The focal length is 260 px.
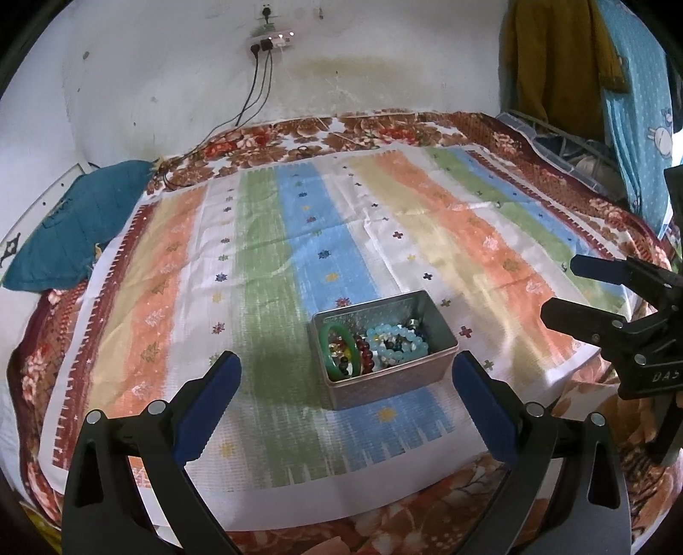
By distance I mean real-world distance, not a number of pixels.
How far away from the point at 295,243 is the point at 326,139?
0.58 m

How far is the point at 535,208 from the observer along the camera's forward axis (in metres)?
0.57

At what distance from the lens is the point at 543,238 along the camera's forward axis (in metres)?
0.48

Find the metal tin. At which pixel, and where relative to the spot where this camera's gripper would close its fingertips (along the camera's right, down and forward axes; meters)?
(392, 380), offset (0.046, 0.063, 0.115)

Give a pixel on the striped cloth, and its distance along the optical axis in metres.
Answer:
(264,256), 0.455 metres

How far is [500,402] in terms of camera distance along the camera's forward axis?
2.72 inches

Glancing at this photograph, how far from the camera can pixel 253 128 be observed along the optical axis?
2.850ft

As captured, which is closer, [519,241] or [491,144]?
[519,241]

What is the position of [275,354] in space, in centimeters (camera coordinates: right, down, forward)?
(-8.8, 9.0, 31.3)

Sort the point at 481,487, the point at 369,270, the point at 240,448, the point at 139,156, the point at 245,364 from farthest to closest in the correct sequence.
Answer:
the point at 139,156
the point at 369,270
the point at 245,364
the point at 240,448
the point at 481,487

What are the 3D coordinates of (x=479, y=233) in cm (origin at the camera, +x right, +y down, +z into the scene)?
(27.5, -10.0, 48.6)

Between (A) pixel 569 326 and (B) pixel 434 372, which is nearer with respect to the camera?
(A) pixel 569 326

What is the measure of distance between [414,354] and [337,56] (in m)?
1.07

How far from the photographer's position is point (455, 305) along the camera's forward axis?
1.171 feet

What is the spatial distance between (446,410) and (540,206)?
676 mm

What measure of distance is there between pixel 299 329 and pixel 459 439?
0.785ft

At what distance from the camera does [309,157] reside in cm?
78.0

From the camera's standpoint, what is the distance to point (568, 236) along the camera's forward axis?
0.48 m

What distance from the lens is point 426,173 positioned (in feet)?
2.28
